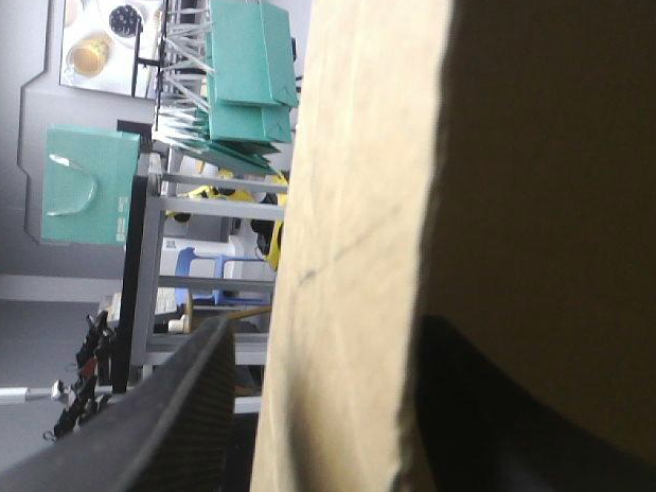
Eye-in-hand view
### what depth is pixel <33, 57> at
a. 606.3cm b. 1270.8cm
a

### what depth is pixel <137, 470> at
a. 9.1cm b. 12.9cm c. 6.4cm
c

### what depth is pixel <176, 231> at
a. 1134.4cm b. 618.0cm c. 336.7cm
b

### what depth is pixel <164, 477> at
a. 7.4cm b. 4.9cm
a

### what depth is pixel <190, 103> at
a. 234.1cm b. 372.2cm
a

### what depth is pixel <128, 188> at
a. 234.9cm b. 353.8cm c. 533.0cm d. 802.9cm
a

